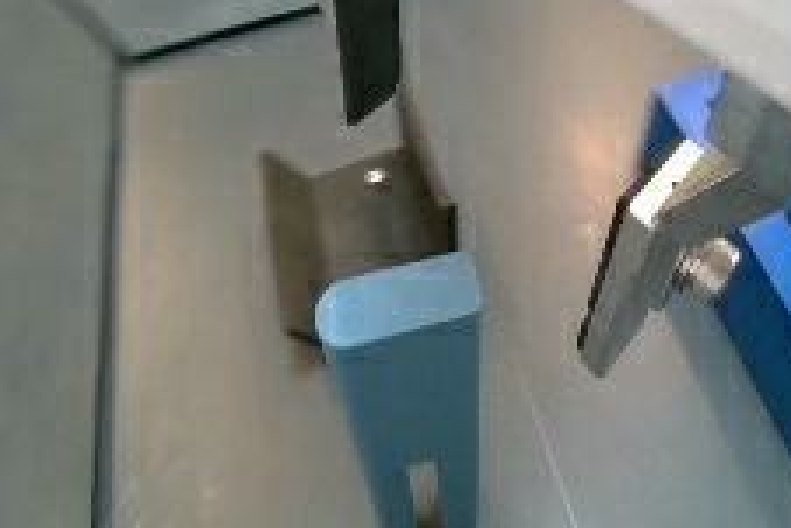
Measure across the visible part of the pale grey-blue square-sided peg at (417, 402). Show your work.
Actual size: about 4.7 cm
Edges: (349, 419), (478, 387)
Apparent size = sqrt((478 - 349)^2 + (419 - 387)^2) = 133 px
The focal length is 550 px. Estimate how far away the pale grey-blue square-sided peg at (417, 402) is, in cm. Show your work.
Depth = focal length * actual size / apparent size = 550 * 4.7 / 133 = 19.4 cm
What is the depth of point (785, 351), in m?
0.291
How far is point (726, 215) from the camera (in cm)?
9.4
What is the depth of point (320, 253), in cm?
36.9
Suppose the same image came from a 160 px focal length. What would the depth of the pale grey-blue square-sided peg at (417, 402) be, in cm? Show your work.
Depth = focal length * actual size / apparent size = 160 * 4.7 / 133 = 5.7 cm
